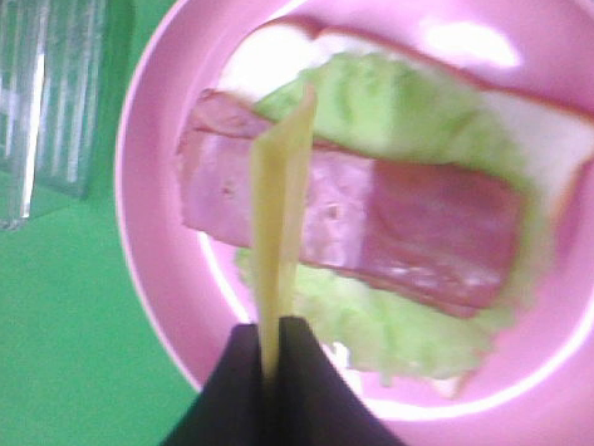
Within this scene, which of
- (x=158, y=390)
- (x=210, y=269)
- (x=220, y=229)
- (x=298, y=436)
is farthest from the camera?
(x=158, y=390)

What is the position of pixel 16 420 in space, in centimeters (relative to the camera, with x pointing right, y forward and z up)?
(-16.4, 36.6, -11.6)

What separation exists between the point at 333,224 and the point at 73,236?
16.2 centimetres

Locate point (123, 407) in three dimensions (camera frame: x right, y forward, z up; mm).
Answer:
(-91, 329, -97)

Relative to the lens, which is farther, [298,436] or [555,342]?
[555,342]

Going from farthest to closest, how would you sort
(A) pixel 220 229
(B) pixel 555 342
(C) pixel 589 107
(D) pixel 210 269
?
(D) pixel 210 269
(A) pixel 220 229
(B) pixel 555 342
(C) pixel 589 107

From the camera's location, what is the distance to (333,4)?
23.7 centimetres

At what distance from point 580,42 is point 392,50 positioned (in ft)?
0.187

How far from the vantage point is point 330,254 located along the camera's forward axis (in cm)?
22.8

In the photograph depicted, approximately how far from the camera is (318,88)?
22.2cm

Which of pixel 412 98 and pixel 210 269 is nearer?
pixel 412 98

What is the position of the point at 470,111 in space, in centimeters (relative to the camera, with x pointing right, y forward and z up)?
(5.5, 20.4, 3.6)

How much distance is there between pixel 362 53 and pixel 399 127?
29 millimetres

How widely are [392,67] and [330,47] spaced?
24mm

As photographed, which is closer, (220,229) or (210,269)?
(220,229)

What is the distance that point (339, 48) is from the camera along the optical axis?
0.219 meters

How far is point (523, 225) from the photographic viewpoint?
0.206m

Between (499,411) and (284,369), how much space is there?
0.536ft

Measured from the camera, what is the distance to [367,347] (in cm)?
23.5

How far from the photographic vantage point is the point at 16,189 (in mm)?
266

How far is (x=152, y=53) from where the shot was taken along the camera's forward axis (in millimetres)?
244

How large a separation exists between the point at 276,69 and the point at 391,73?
4.4 cm

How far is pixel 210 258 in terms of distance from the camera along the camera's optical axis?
0.276m
